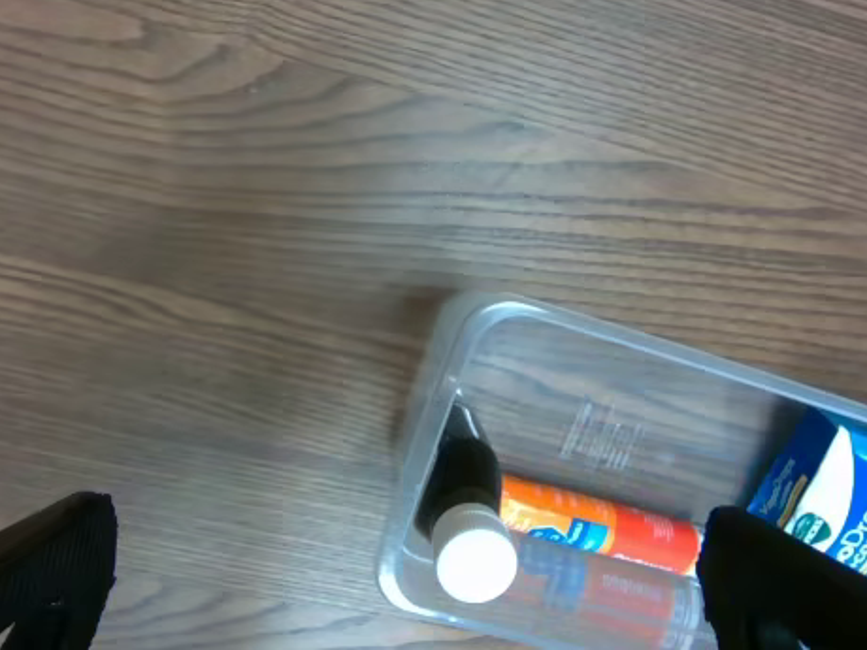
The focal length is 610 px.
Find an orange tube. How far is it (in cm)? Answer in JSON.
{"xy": [573, 519], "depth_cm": 31.7}
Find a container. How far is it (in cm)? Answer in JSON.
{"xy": [622, 417], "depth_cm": 34.1}
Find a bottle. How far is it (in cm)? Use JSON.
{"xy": [460, 524], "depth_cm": 22.5}
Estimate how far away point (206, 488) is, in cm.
32.6
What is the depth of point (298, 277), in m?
0.311
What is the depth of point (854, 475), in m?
0.304
